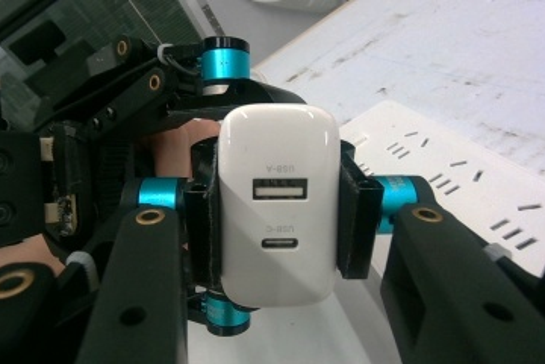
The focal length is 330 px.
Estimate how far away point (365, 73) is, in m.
0.36
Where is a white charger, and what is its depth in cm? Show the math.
Location: (277, 156)
Opposite edges: (279, 105), (279, 305)
Span in pixels = 305 - 105 = 200 px
Actual span ≈ 5.4 cm
Depth = focal length * actual span / span in pixels = 330 * 5.4 / 200 = 8.9 cm
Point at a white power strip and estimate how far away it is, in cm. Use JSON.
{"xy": [503, 200], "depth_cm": 15.0}
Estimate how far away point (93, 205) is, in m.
0.14
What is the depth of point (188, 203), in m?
0.08
